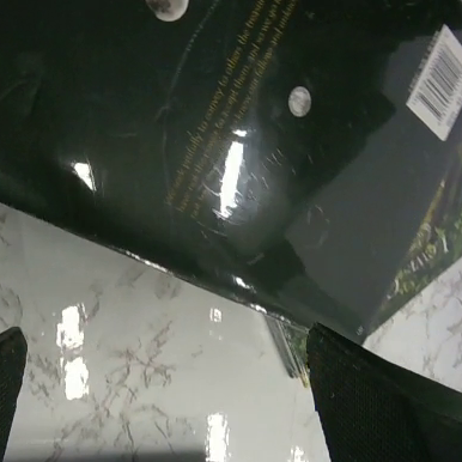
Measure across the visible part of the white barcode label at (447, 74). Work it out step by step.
Actual size ≈ 3.6 cm
Edge pixels: (425, 123), (461, 45)
Size in the image = √((461 − 425)² + (123 − 45)²) = 86 px
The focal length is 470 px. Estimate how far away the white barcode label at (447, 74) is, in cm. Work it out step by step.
Depth = focal length × actual size ÷ size in the image = 470 × 3.6 ÷ 86 = 19.7 cm
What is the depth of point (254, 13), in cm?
14.6
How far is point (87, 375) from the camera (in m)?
0.19
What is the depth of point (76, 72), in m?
0.13
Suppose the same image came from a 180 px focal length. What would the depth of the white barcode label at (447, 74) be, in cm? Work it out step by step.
Depth = focal length × actual size ÷ size in the image = 180 × 3.6 ÷ 86 = 7.5 cm
